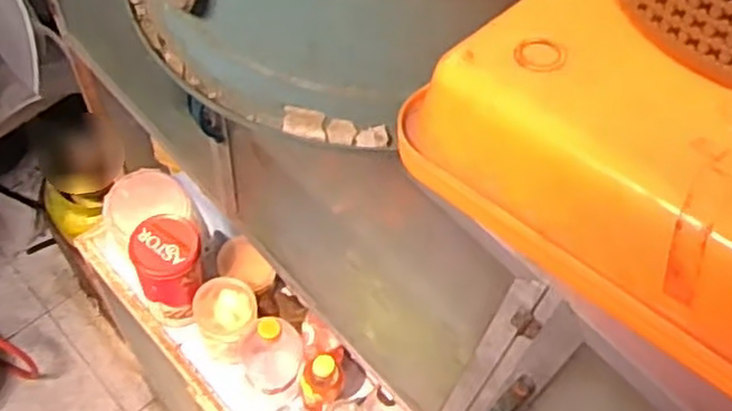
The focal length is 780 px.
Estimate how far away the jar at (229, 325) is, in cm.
116.6
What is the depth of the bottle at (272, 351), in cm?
109.9
